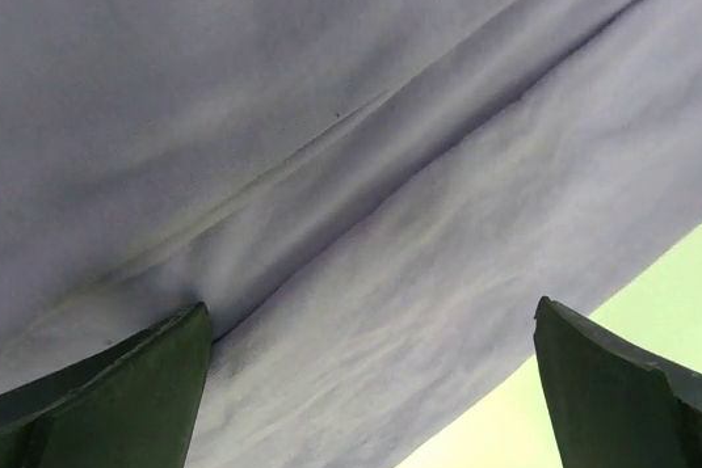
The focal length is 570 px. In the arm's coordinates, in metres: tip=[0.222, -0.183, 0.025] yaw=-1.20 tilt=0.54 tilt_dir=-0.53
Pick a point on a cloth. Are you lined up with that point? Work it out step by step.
Cloth: pixel (362, 135)
Where the gripper would land: (347, 284)
Offset right in the picture ≈ 0.006 m
Offset up in the picture ≈ 0.043 m
Picture right, in the arm's axes = (cos(yaw), sin(yaw)) = (cos(-1.20), sin(-1.20)) = (0.362, -0.932)
Picture up, in the arm's axes = (-sin(yaw), cos(yaw)) = (0.932, 0.362)
Move = offset right × picture right + offset up × picture up = 0.006 × (0.362, -0.932) + 0.043 × (0.932, 0.362) = (0.042, 0.010) m
Goal = tip + move = (0.222, -0.183) + (0.042, 0.010) = (0.264, -0.173) m
Length of the move = √(0.042² + 0.010²) = 0.043 m
Lined up (within 0.02 m)? 0.043 ≥ 0.02, so no
